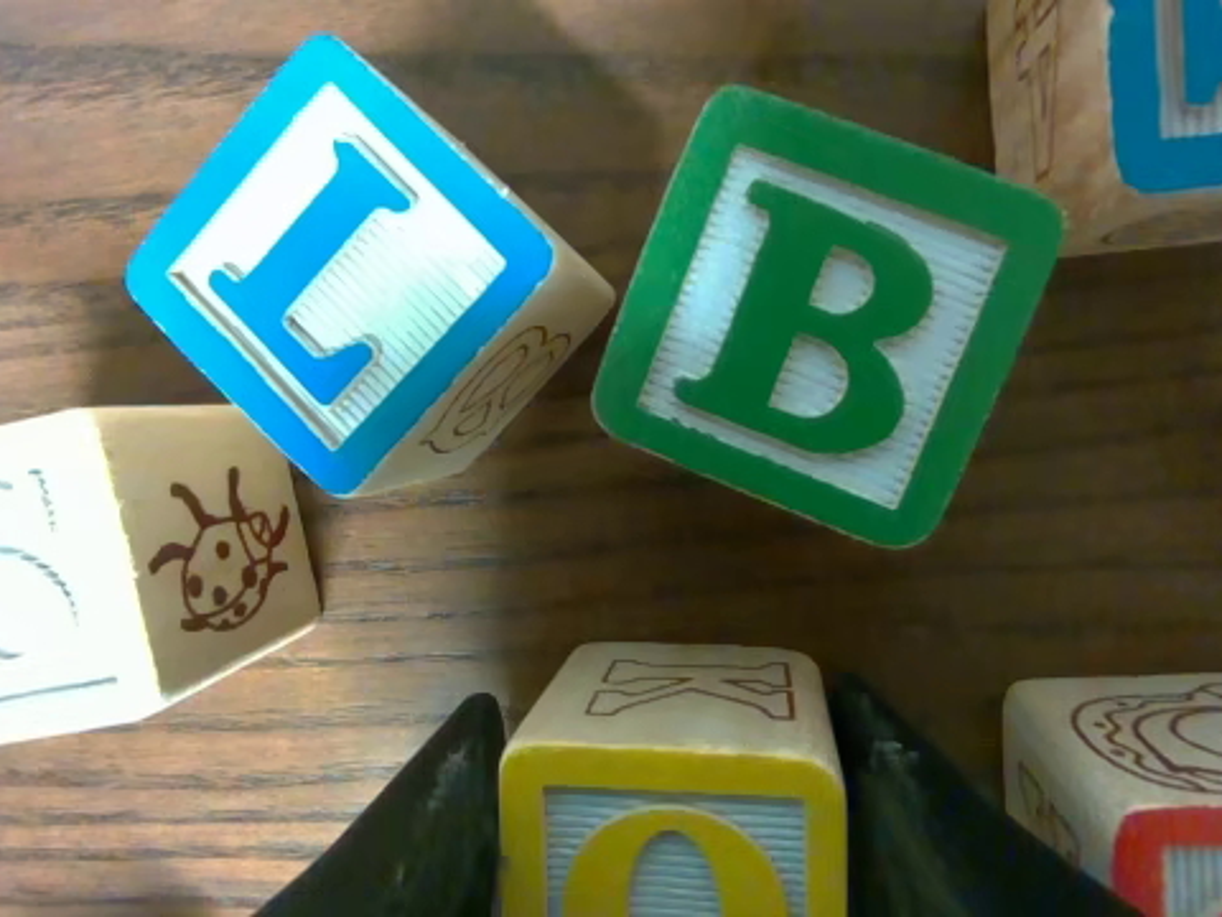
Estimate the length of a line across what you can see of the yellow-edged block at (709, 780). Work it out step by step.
Actual size ≈ 2.9 cm
Opposite edges: (502, 780), (841, 780)
Size in pixels = 841 - 502 = 339 px
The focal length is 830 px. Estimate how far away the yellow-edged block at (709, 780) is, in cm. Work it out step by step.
Distance = focal length · actual size / size in pixels = 830 · 2.9 / 339 = 7.1 cm
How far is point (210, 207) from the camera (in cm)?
7.3
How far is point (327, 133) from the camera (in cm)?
7.1
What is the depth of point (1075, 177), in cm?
6.9
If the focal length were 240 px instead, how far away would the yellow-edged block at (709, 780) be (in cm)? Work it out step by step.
Distance = focal length · actual size / size in pixels = 240 · 2.9 / 339 = 2.1 cm
